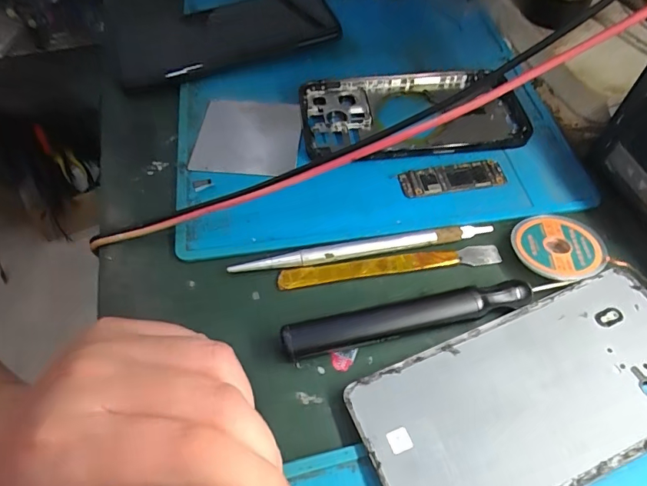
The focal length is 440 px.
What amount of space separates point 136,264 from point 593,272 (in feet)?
0.778

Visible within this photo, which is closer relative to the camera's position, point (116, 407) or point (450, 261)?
point (116, 407)

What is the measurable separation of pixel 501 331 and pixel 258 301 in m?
0.121

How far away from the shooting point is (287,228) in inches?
9.75

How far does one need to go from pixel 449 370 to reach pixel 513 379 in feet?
0.092

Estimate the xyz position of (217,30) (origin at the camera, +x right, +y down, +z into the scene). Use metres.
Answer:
(-0.133, -0.267, 0.560)

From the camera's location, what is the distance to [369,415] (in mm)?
192

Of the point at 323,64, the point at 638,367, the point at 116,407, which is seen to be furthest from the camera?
the point at 323,64

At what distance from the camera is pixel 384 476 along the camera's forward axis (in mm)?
177

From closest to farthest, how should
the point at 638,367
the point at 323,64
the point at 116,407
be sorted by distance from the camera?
the point at 116,407 < the point at 638,367 < the point at 323,64

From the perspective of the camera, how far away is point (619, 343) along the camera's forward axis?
208 millimetres

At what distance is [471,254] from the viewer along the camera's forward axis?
0.243 m

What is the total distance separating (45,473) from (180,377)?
0.046m

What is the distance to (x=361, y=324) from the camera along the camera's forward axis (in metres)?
0.208

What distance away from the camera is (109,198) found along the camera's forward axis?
259 mm

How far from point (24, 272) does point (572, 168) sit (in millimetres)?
1217

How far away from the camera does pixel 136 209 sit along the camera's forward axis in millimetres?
257

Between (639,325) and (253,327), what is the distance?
187 millimetres

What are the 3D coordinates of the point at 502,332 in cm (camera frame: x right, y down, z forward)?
(8.6, 4.3, 21.4)

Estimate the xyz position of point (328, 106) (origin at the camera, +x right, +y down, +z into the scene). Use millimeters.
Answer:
(3, -92, 299)

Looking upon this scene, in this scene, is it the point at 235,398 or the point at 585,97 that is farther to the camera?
the point at 585,97

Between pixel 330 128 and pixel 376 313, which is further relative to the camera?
pixel 330 128

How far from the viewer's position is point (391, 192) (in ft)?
0.868
